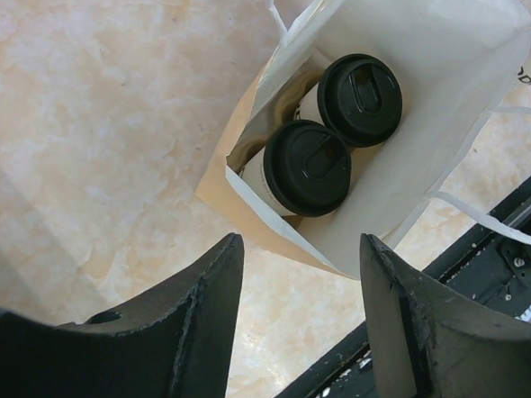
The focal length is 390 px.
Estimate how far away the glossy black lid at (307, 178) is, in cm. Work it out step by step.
Physical size ≈ 8.2 cm
Edges: (307, 121), (307, 215)
Apparent size = 215 − 121 = 94 px
Distance from the camera = focal length × physical size ÷ apparent size = 390 × 8.2 ÷ 94 = 34.0 cm
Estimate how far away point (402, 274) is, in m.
0.100
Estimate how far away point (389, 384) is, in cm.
9.8
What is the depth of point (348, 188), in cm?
36.5
